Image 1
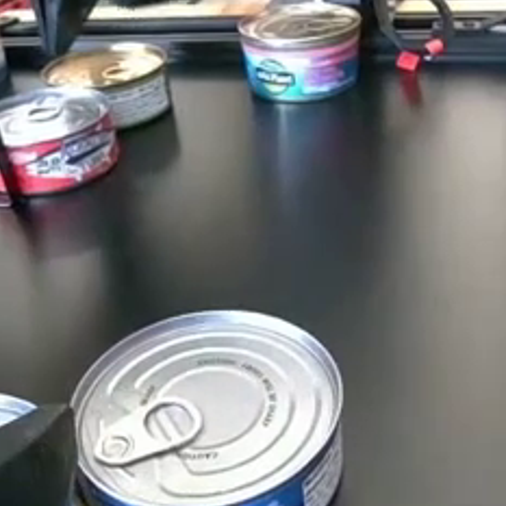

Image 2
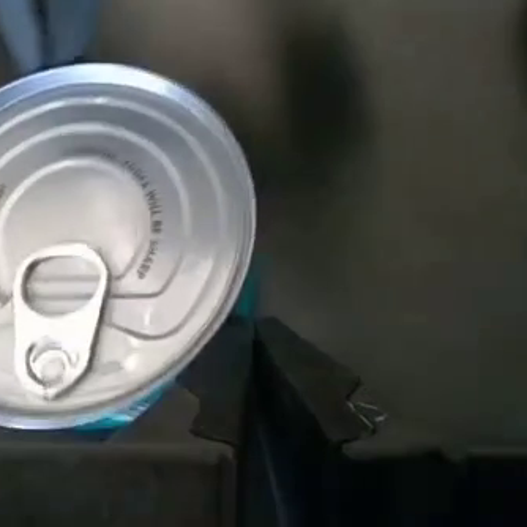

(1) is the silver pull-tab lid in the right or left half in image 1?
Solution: left
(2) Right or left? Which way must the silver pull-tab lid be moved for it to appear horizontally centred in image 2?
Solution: right
